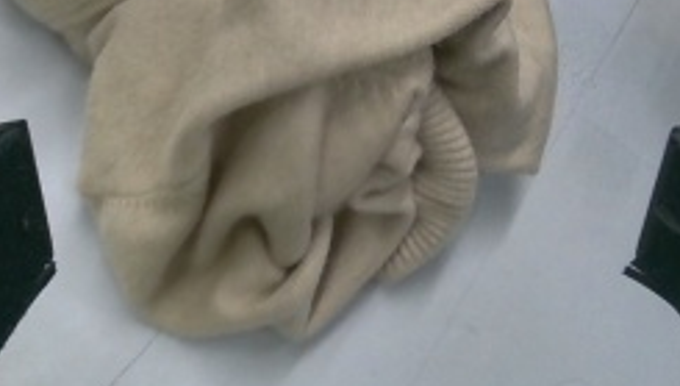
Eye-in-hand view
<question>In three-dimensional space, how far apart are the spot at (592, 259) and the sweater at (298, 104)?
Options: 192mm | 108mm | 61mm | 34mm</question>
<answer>192mm</answer>
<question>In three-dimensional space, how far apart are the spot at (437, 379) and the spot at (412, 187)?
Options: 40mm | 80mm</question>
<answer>80mm</answer>
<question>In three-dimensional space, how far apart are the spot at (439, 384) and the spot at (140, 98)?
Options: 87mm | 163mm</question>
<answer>163mm</answer>
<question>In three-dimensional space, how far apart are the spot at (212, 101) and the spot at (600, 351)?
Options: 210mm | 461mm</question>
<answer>210mm</answer>
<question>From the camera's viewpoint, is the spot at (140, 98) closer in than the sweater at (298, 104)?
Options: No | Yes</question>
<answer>No</answer>
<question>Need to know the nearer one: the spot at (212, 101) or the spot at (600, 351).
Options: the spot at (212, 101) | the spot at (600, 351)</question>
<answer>the spot at (212, 101)</answer>
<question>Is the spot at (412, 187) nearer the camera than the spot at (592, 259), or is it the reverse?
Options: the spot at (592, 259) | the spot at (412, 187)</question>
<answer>the spot at (412, 187)</answer>
